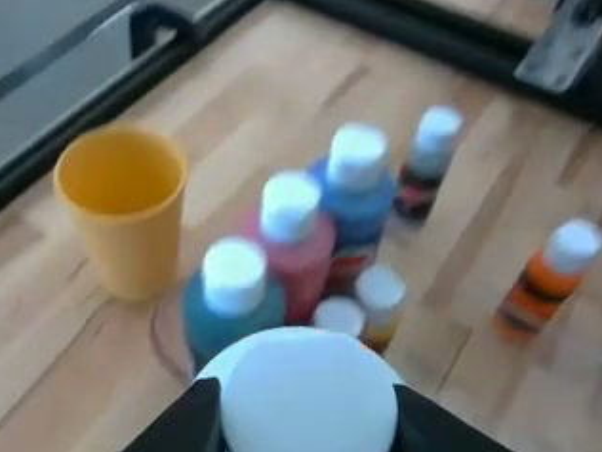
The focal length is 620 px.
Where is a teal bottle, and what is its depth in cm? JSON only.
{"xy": [231, 296], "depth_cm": 26.5}
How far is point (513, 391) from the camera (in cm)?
42.4
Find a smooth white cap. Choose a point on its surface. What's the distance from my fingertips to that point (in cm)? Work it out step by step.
Where the fingertips would meet: pixel (300, 409), depth ≈ 11.0 cm
Smooth white cap: pixel (359, 142), depth ≈ 31.0 cm
Forward = object depth - fingertip depth = 31.0 - 11.0 = 20.0 cm
Right of the fingertips ≈ 4.8 cm
Down from the fingertips ≈ -9.9 cm
Distance = √(forward² + right² + down²) = √(20.0² + 4.8² + (-9.9)²) = 22.8 cm
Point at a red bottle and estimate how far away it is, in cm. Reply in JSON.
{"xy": [290, 229], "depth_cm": 29.4}
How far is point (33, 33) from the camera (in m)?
2.112
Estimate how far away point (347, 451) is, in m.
0.088
